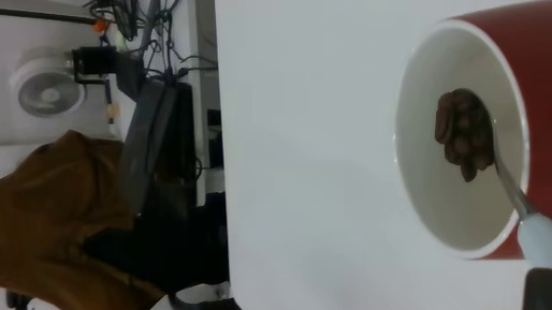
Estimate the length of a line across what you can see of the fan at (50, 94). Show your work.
Actual span ≈ 23.5 cm
Endpoints: (33, 59), (61, 115)
Span in pixels = √((61 - 33)² + (115 - 59)²) = 63 px
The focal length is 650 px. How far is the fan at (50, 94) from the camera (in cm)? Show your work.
Distance = focal length × actual span / span in pixels = 650 × 23.5 / 63 = 242.5 cm
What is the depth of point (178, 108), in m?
1.188
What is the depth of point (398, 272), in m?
0.437
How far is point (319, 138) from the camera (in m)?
0.530
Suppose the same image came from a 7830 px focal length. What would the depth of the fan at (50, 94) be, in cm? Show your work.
Distance = focal length × actual span / span in pixels = 7830 × 23.5 / 63 = 2920.7 cm
